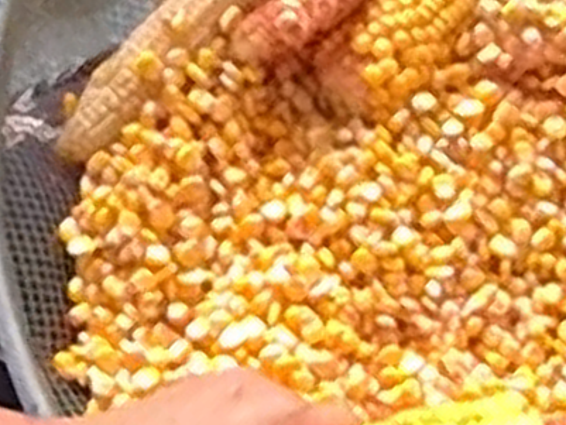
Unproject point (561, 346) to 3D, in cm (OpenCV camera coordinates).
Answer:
(11.7, 5.6, 48.1)

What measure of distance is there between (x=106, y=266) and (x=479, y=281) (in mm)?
159

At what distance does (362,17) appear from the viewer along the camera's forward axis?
506mm

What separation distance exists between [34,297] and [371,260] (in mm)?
141

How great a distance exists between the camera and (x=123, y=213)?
1.516 feet

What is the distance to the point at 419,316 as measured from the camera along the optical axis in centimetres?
47.5

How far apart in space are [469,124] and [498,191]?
0.03 metres

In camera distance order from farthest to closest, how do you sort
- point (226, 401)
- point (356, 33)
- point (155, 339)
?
point (356, 33) > point (155, 339) > point (226, 401)

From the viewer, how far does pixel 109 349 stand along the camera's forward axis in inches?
17.61

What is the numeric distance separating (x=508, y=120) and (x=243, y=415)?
0.22 metres

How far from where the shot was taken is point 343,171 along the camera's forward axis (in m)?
0.49

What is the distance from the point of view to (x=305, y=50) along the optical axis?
0.52m

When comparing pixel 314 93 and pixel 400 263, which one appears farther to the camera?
pixel 314 93

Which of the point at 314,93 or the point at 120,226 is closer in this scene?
the point at 120,226

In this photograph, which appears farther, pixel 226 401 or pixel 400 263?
pixel 400 263

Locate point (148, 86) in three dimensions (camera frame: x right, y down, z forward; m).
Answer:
(-0.058, -0.054, 0.478)

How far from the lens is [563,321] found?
48.1 cm

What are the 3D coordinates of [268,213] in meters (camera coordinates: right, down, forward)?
(-0.006, 0.001, 0.487)

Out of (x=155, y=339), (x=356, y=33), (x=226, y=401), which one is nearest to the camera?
(x=226, y=401)

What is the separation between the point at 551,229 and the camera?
0.49 metres

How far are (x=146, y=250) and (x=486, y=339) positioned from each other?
14.7 cm

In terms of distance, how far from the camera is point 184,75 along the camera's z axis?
48.6cm

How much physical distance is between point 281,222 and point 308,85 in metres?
0.08
